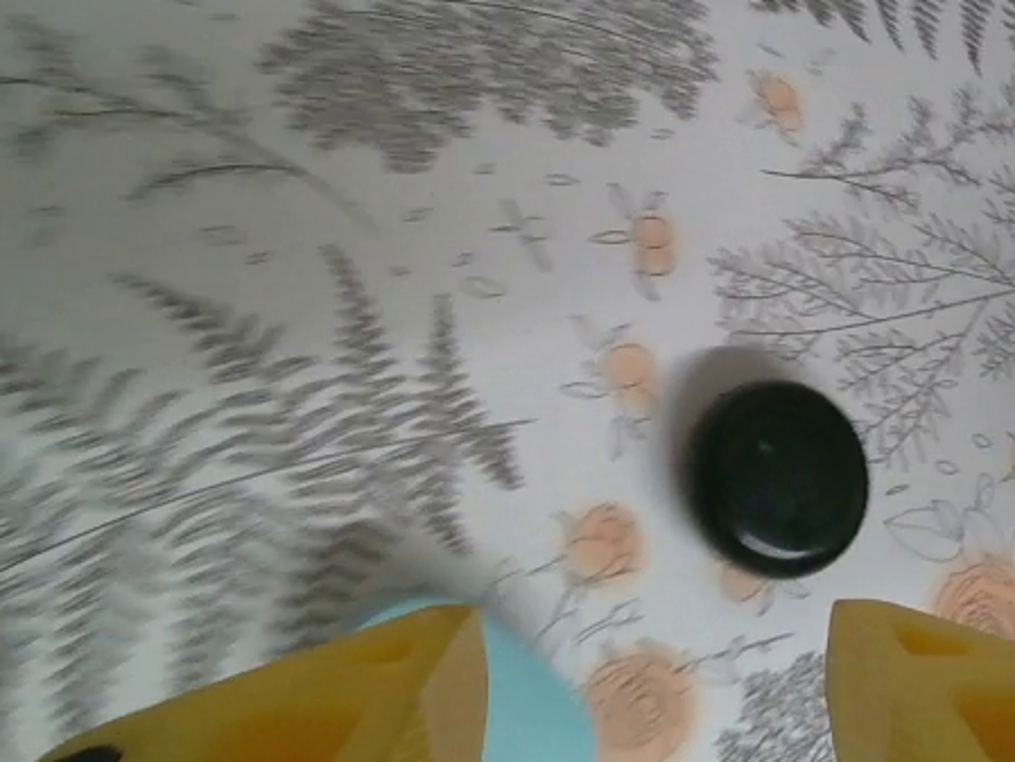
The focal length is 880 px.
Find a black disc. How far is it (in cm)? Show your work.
Position in the image: (776, 460)
Edge pixels: (778, 383), (778, 577)
Size in pixels = 577 - 383 = 194 px
Physical size: about 4.7 cm
Distance from the camera = focal length * physical size / size in pixels = 880 * 4.7 / 194 = 21.3 cm
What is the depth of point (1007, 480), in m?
0.260
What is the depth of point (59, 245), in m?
0.186
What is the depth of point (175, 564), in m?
0.182
